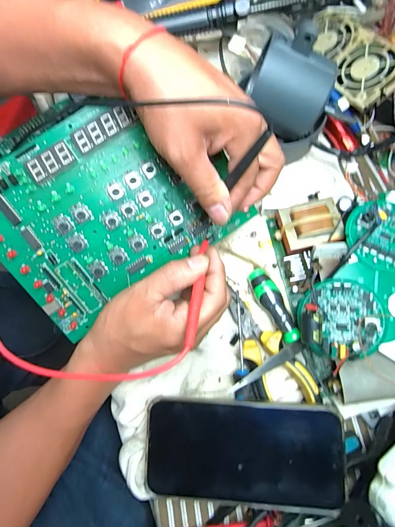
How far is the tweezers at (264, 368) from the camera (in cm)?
27.6
